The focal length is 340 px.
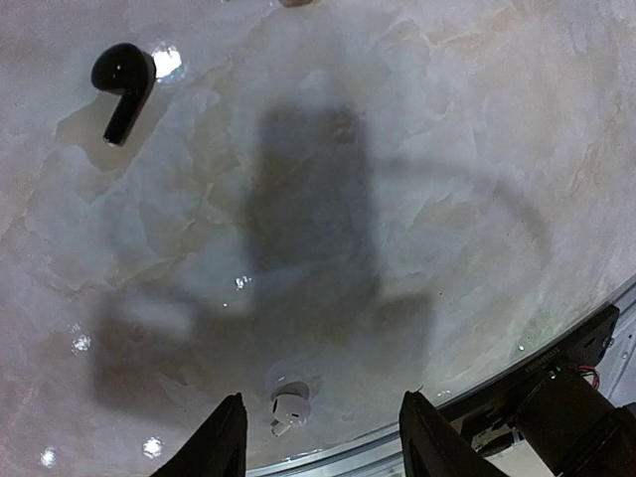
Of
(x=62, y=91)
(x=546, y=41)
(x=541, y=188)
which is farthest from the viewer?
(x=541, y=188)

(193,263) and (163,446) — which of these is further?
(163,446)

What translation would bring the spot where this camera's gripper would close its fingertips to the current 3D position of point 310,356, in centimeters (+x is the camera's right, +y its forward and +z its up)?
(-0.5, 4.9, 0.1)

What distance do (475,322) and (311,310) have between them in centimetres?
9.1

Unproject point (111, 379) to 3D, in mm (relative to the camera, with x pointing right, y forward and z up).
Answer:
(-93, 123, -64)

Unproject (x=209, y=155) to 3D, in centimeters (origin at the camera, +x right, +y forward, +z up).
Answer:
(-3.5, 10.3, 2.6)

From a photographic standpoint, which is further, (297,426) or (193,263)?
(297,426)

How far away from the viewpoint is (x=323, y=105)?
0.106 meters

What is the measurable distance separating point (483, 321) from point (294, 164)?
12.9cm

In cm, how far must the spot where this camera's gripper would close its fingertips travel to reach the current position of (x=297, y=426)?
8.1

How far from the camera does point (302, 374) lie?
0.475ft

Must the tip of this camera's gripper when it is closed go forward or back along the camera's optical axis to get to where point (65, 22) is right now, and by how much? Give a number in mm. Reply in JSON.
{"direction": "back", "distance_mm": 20}

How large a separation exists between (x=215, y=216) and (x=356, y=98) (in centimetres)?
6.2

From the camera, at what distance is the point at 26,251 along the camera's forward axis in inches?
3.76

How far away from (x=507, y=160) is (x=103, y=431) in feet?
0.784

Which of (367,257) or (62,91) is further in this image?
(367,257)

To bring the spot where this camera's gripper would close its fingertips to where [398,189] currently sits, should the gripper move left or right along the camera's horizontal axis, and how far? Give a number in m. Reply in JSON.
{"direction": "right", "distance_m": 0.028}

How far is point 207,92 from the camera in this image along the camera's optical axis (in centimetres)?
9.6

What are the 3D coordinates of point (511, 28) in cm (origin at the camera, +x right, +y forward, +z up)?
(8.2, 10.9, 8.9)

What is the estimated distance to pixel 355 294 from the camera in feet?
0.445

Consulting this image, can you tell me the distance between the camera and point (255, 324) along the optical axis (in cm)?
13.0

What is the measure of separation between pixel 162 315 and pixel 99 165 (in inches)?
2.38

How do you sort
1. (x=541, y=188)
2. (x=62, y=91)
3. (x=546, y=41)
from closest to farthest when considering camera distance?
(x=62, y=91) → (x=546, y=41) → (x=541, y=188)

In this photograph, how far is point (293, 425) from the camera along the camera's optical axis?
15.7 centimetres

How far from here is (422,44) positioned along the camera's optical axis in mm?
105

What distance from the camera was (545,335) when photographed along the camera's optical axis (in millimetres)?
189
